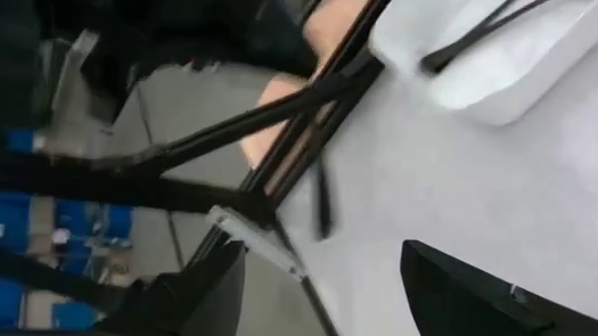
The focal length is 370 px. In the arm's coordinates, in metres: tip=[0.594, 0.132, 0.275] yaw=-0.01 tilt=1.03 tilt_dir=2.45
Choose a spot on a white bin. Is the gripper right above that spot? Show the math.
White bin: at (496, 43)
Going straight down, the gripper lands at: (585, 262)
Error right in the picture ≈ -0.037 m
Error up in the picture ≈ 0.196 m
Picture right, in the arm's axes = (cos(yaw), sin(yaw)) = (cos(-0.01), sin(-0.01)) = (1.000, -0.010)
Picture up, in the arm's axes = (-sin(yaw), cos(yaw)) = (0.010, 1.000)
Move = error right × picture right + error up × picture up = -0.037 × (1.000, -0.010) + 0.196 × (0.010, 1.000) = (-0.035, 0.196) m
Goal = tip + move = (0.594, 0.132) + (-0.035, 0.196) = (0.559, 0.328) m
Distance to move = √((-0.035)² + 0.196²) = 0.199 m
Lined up (within 0.02 m)? 0.199 ≥ 0.02, so no
